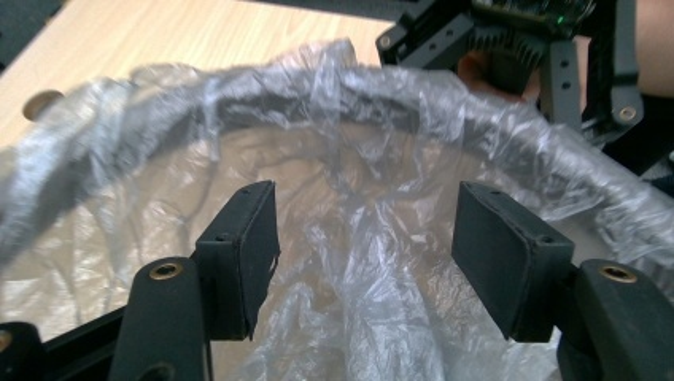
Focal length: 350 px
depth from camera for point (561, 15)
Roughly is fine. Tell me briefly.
From the viewpoint of this photo, point (561, 15) is 15 centimeters away.

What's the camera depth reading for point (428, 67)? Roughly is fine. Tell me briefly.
From the lens, point (428, 67) is about 17 centimeters away.

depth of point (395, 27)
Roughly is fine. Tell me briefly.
Looking through the camera, point (395, 27) is about 17 centimeters away.

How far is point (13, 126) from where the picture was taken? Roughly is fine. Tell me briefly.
Point (13, 126) is at a depth of 42 centimeters.

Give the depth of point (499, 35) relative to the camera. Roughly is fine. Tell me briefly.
Point (499, 35) sits 16 centimeters from the camera.

